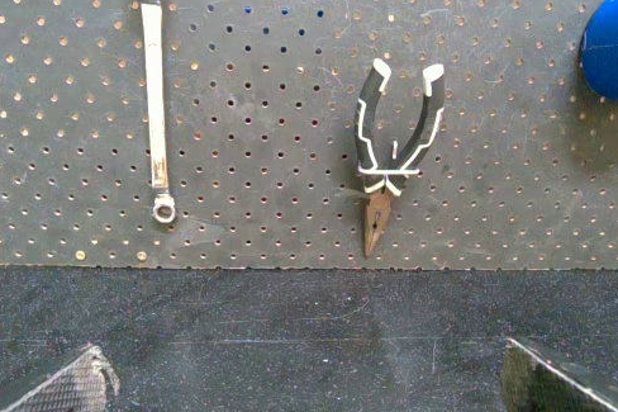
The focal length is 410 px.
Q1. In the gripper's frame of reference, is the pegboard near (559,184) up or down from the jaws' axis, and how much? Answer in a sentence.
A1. It's 5.9 cm down.

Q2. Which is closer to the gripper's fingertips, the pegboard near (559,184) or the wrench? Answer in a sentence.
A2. Go with the wrench.

